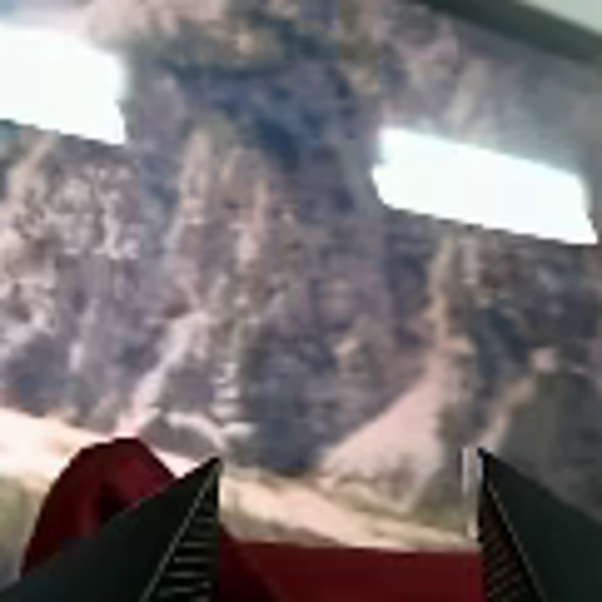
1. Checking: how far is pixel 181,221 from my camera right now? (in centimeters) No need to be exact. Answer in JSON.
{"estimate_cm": 56}
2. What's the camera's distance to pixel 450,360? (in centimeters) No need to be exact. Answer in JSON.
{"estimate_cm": 62}
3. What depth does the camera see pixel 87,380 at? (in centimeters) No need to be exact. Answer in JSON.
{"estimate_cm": 48}
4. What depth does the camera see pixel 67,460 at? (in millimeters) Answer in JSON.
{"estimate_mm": 456}
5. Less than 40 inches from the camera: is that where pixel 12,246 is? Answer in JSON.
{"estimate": true}
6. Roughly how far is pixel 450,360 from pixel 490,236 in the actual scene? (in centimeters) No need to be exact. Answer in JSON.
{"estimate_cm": 11}
